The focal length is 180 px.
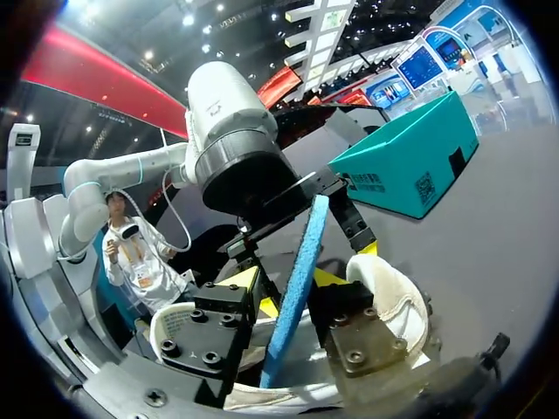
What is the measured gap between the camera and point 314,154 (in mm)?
2468

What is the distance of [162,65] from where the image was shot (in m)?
3.371

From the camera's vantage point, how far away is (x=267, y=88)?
19.395ft

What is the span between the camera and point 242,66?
4.988 meters

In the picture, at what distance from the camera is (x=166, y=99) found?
4.240 metres

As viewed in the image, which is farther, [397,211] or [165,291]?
[165,291]

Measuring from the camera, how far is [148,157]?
1.547ft

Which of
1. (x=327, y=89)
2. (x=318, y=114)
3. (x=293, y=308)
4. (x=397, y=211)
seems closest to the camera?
(x=293, y=308)

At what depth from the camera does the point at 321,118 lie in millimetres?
2474

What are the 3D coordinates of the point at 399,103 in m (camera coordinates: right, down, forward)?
(4.057, -3.415, 4.908)

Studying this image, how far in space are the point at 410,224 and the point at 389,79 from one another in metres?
7.755

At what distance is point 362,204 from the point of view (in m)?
0.486

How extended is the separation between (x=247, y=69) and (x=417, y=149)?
6.843 m

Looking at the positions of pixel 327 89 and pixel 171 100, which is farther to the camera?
pixel 327 89

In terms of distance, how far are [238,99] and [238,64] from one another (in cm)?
659.8

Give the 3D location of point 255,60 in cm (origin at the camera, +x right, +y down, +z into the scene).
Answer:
(-97.0, -481.9, 499.3)

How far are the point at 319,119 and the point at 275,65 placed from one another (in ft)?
16.972

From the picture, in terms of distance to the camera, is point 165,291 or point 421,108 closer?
point 421,108

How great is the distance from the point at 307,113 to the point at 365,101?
195.05 inches

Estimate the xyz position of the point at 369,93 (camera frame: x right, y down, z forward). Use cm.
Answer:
(323.3, -402.1, 558.3)

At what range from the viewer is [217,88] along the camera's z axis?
19.6 cm

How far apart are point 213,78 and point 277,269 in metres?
0.443

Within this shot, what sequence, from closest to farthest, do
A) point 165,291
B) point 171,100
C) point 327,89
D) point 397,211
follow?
1. point 397,211
2. point 165,291
3. point 171,100
4. point 327,89
